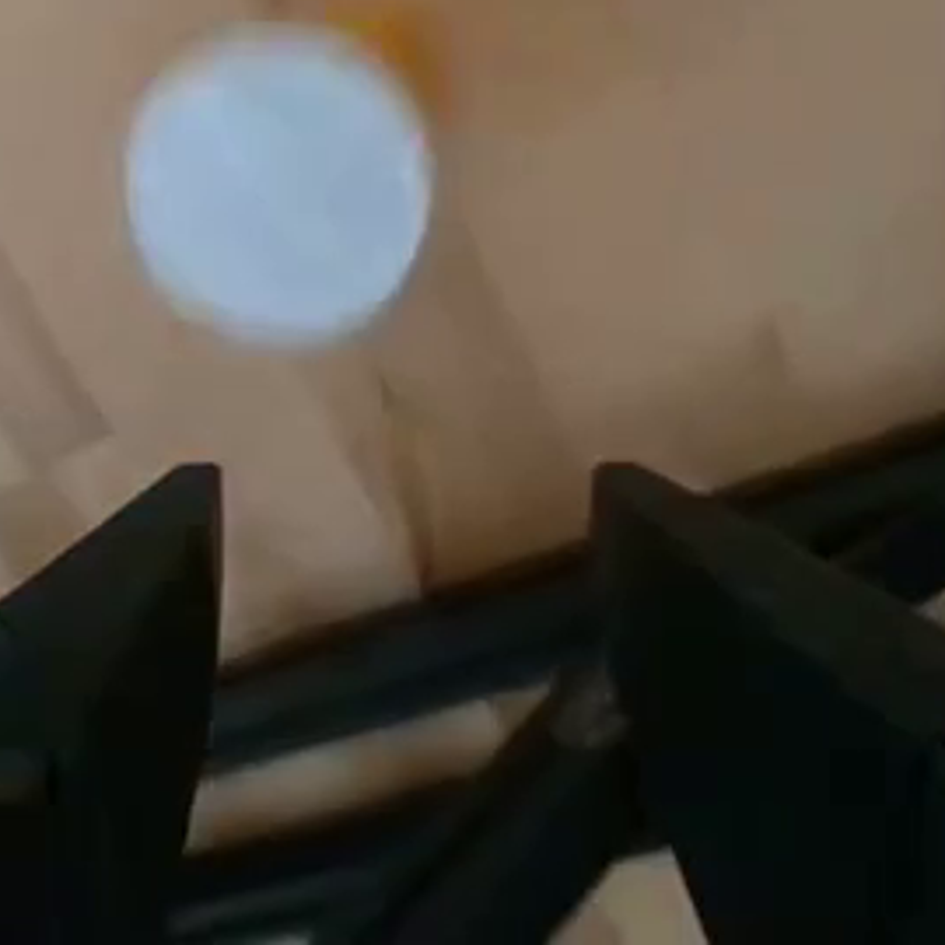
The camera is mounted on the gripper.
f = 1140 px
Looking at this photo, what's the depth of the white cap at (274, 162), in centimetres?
About 14.7 centimetres
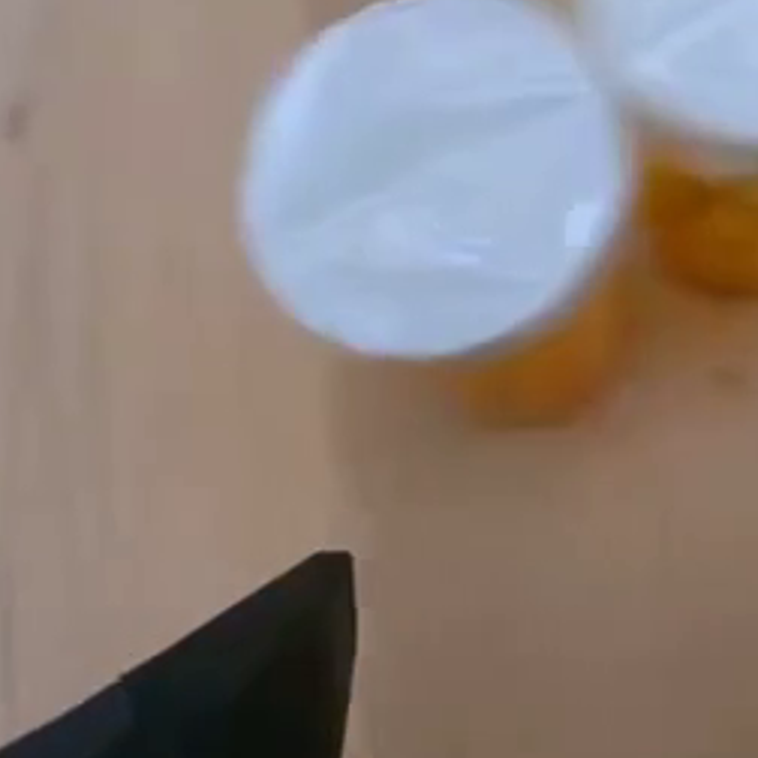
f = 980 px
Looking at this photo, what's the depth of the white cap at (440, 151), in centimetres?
About 10.6 centimetres
